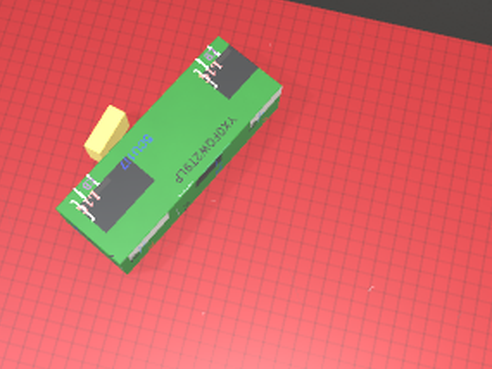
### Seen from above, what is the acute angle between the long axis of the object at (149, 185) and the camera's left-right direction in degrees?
50°

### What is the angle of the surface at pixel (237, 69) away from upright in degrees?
90°

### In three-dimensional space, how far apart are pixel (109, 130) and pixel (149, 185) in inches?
3.3 inches

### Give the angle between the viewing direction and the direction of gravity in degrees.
16°

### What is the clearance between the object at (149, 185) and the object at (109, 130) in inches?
0.5 inches

